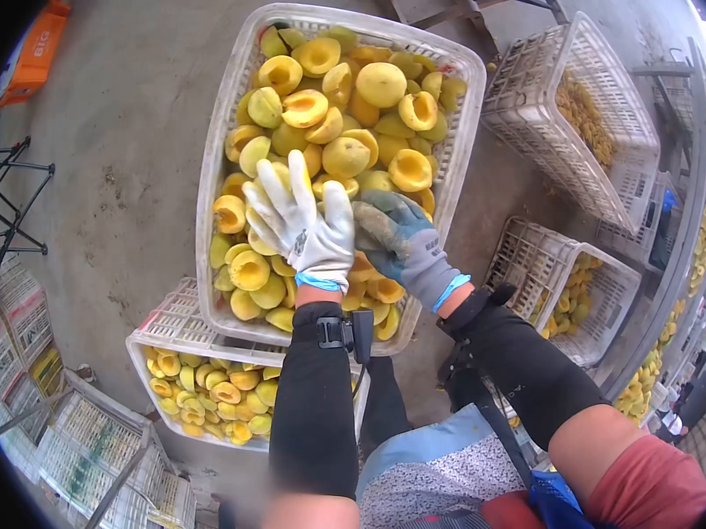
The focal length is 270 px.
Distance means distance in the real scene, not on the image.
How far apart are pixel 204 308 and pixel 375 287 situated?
0.285 metres

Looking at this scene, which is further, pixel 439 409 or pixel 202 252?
pixel 439 409

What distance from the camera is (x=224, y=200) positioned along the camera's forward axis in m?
0.355

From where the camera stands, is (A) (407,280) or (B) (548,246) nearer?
(A) (407,280)

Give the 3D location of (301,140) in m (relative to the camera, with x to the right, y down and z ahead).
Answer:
(-0.071, -0.167, 0.335)

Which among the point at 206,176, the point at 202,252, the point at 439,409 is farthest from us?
the point at 439,409

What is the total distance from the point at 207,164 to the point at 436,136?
345 millimetres

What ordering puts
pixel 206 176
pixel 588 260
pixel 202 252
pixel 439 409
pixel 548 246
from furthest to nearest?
pixel 439 409 > pixel 588 260 > pixel 548 246 > pixel 202 252 > pixel 206 176

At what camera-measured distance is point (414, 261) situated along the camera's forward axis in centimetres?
31.6

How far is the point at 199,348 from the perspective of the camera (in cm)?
41.8

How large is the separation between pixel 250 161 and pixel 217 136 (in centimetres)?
6.2

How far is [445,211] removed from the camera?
37.3 cm

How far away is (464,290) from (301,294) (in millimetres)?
201

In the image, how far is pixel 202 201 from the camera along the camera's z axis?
33.5 cm

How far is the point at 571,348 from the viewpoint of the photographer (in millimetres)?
682

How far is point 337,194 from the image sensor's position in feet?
1.043

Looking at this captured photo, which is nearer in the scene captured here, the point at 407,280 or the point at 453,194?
the point at 407,280

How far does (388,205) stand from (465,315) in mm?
163

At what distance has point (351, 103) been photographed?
13.70 inches

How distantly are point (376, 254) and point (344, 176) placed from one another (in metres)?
0.115

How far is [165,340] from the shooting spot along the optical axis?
0.414 meters

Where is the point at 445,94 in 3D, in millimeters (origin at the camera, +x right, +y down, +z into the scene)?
(141, -268, 347)

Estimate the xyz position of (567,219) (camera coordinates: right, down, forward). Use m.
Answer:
(0.720, -0.151, 0.695)
